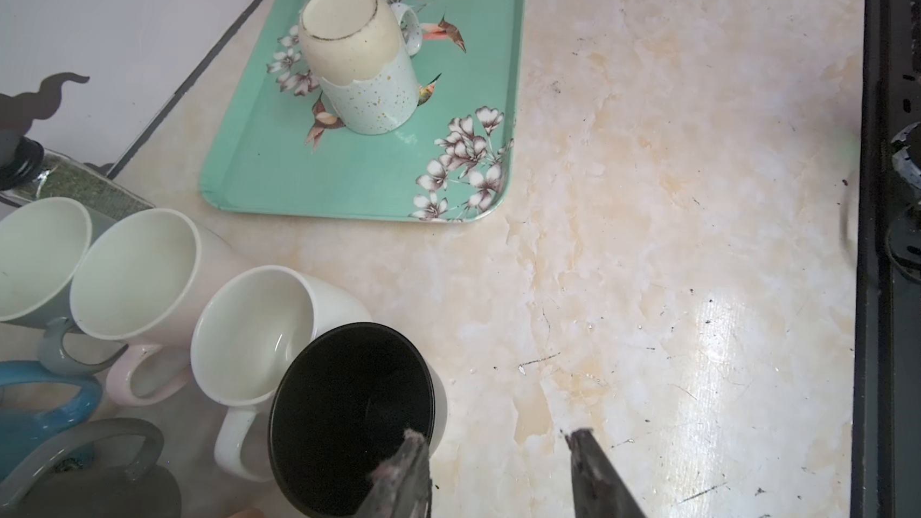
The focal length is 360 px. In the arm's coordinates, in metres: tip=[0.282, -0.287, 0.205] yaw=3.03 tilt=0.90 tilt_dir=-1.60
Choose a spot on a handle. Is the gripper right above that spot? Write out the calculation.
Handle: pixel (91, 432)
Where the gripper would land: (516, 440)
Gap right in the image ≈ -0.241 m
Gap up in the image ≈ 0.007 m
Image right, in the arm's axes = (cos(yaw), sin(yaw)) = (cos(3.03), sin(3.03)) = (-0.994, 0.111)
Image up, in the arm's axes = (-sin(yaw), cos(yaw)) = (-0.111, -0.994)
Move = gap right × image right + gap up × image up = -0.241 × (-0.994, 0.111) + 0.007 × (-0.111, -0.994) = (0.239, -0.034) m
Goal = tip + move = (0.282, -0.287) + (0.239, -0.034) = (0.521, -0.321) m
Distance to move = √(0.239² + (-0.034)²) = 0.241 m
Lined up (within 0.02 m)? 0.241 ≥ 0.02, so no
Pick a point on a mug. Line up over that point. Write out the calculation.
Mug: pixel (360, 36)
Where the gripper would land: (516, 440)
Gap right in the image ≈ -0.116 m
Gap up in the image ≈ 0.285 m
Image right, in the arm's axes = (cos(yaw), sin(yaw)) = (cos(3.03), sin(3.03)) = (-0.994, 0.111)
Image up, in the arm's axes = (-sin(yaw), cos(yaw)) = (-0.111, -0.994)
Move = gap right × image right + gap up × image up = -0.116 × (-0.994, 0.111) + 0.285 × (-0.111, -0.994) = (0.084, -0.296) m
Goal = tip + move = (0.282, -0.287) + (0.084, -0.296) = (0.366, -0.583) m
Distance to move = √(0.084² + (-0.296)²) = 0.308 m
Lined up before moving (within 0.02 m)? 0.308 ≥ 0.02, so no
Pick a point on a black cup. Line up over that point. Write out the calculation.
Black cup: pixel (357, 392)
Where the gripper would land: (516, 440)
Gap right in the image ≈ -0.112 m
Gap up in the image ≈ 0.031 m
Image right, in the arm's axes = (cos(yaw), sin(yaw)) = (cos(3.03), sin(3.03)) = (-0.994, 0.111)
Image up, in the arm's axes = (-sin(yaw), cos(yaw)) = (-0.111, -0.994)
Move = gap right × image right + gap up × image up = -0.112 × (-0.994, 0.111) + 0.031 × (-0.111, -0.994) = (0.108, -0.043) m
Goal = tip + move = (0.282, -0.287) + (0.108, -0.043) = (0.390, -0.330) m
Distance to move = √(0.108² + (-0.043)²) = 0.116 m
Lined up before moving (within 0.02 m)? 0.116 ≥ 0.02, so no
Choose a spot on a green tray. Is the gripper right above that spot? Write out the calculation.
Green tray: pixel (289, 163)
Where the gripper would land: (516, 440)
Gap right in the image ≈ -0.224 m
Gap up in the image ≈ 0.241 m
Image right, in the arm's axes = (cos(yaw), sin(yaw)) = (cos(3.03), sin(3.03)) = (-0.994, 0.111)
Image up, in the arm's axes = (-sin(yaw), cos(yaw)) = (-0.111, -0.994)
Move = gap right × image right + gap up × image up = -0.224 × (-0.994, 0.111) + 0.241 × (-0.111, -0.994) = (0.196, -0.264) m
Goal = tip + move = (0.282, -0.287) + (0.196, -0.264) = (0.478, -0.551) m
Distance to move = √(0.196² + (-0.264)²) = 0.329 m
Lined up (within 0.02 m)? 0.329 ≥ 0.02, so no
